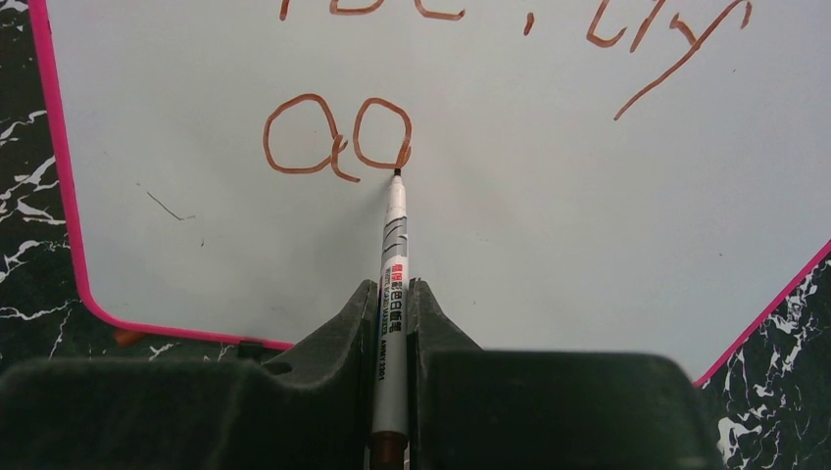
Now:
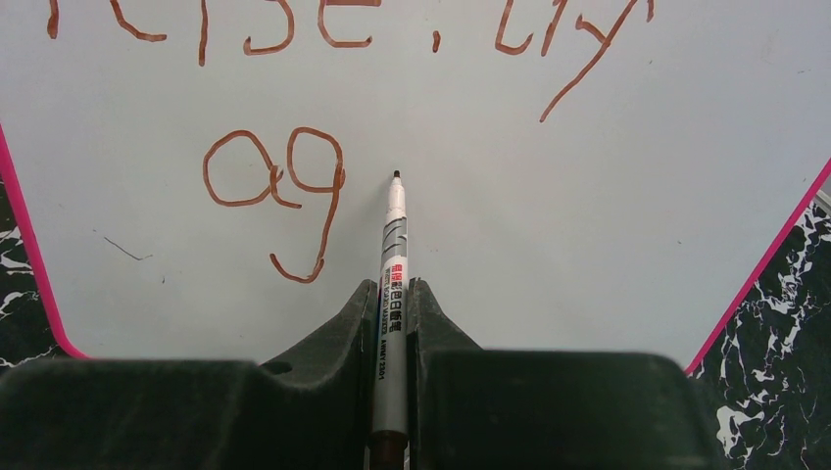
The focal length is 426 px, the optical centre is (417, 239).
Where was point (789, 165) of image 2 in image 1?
out of view
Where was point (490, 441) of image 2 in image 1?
on the gripper
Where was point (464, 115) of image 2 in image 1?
[542, 104]
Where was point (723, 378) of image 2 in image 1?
[727, 390]
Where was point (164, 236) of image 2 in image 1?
[210, 197]
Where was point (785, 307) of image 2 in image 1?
[789, 327]
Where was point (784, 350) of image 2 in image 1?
[785, 368]
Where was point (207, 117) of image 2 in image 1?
[278, 75]
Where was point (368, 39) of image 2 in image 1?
[461, 13]
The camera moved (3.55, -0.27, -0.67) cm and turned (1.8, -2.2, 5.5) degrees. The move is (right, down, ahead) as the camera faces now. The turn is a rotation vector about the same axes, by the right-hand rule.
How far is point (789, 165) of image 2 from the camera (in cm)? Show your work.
Match in image 1: out of view, so can't triangulate
Depth ≈ 23.1 cm
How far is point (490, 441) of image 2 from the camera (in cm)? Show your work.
Match in image 1: it moves with the camera, so can't triangulate
Depth ≈ 3.1 cm
